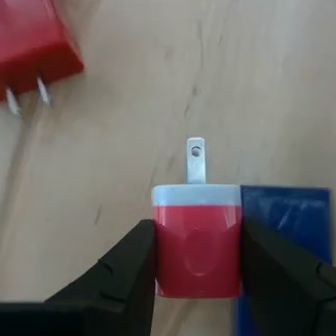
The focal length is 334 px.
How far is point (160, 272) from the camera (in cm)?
9.0
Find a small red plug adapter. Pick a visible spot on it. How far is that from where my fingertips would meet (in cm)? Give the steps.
Where the fingertips would meet: at (201, 232), depth ≈ 11.0 cm
Small red plug adapter: at (196, 247), depth ≈ 8.9 cm
Forward = object depth - fingertip depth = 8.9 - 11.0 = -2.1 cm
Right of the fingertips ≈ -0.3 cm
Down from the fingertips ≈ 0.1 cm
Straight-line distance = √(forward² + right² + down²) = √((-2.1)² + (-0.3)² + 0.1²) = 2.1 cm
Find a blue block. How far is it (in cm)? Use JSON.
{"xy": [285, 217], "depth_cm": 11.2}
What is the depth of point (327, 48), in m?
0.137
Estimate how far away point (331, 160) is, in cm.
13.1
